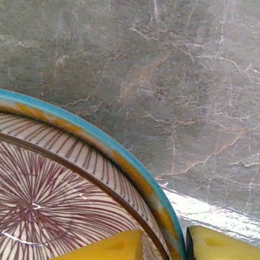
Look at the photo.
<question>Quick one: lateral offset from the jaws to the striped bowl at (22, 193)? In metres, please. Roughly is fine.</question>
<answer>0.06 m left</answer>
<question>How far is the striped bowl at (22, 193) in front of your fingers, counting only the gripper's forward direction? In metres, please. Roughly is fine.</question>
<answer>0.03 m</answer>
